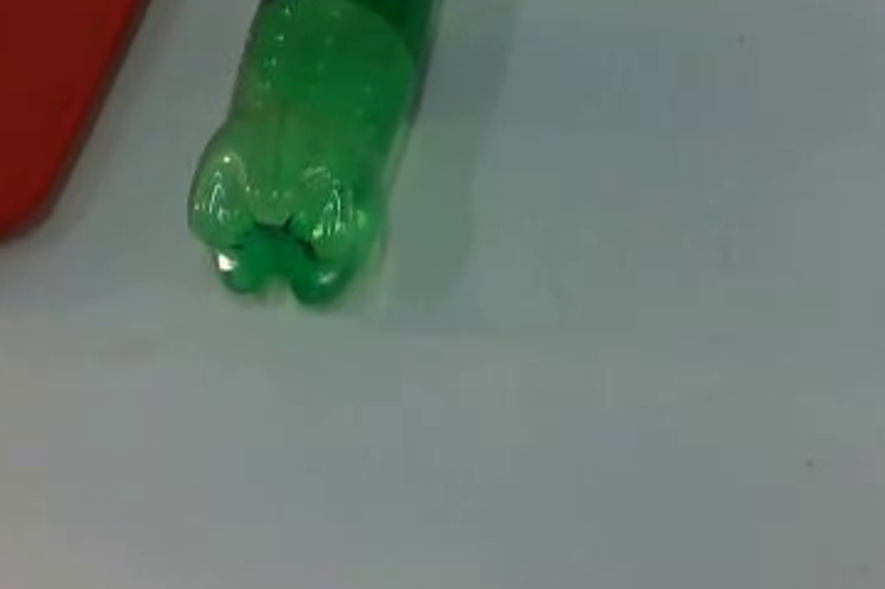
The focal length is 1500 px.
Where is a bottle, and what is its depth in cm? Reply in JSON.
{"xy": [292, 173], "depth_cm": 48.3}
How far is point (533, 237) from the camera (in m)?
0.524
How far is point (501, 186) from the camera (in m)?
0.542
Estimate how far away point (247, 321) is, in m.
0.505
